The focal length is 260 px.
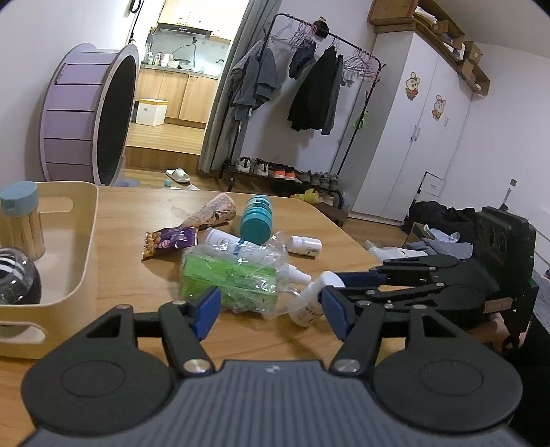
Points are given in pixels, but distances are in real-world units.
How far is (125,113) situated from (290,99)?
1.27 meters

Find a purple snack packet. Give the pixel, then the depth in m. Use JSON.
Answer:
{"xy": [168, 241], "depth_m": 0.279}

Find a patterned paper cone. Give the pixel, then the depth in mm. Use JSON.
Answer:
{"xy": [213, 210], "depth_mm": 357}

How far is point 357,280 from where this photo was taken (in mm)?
233

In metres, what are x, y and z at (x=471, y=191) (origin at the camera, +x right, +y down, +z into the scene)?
(2.043, -0.396, 2.008)

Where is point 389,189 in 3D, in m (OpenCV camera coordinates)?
(1.061, -0.364, 2.117)

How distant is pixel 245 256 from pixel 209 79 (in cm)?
333.1

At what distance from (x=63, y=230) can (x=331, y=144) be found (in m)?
2.25

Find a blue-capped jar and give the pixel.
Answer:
(21,220)

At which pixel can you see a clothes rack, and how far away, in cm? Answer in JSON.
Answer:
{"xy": [309, 86], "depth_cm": 159.0}

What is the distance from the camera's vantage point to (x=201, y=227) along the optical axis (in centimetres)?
34.8

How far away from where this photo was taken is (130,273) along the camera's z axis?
0.23 meters

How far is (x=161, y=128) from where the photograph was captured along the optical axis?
2573 mm

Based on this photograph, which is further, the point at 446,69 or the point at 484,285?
the point at 446,69

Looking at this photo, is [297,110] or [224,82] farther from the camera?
[297,110]

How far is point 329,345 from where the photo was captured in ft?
0.77

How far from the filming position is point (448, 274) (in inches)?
7.81

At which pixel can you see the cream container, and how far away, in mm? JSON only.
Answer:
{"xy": [83, 241], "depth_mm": 242}

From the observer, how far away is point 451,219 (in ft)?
4.03

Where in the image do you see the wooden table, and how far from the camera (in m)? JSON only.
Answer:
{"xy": [138, 275], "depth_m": 0.238}

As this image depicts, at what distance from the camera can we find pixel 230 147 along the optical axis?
184.5cm

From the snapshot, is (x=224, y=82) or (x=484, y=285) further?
(x=224, y=82)

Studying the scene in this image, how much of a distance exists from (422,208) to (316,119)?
921mm
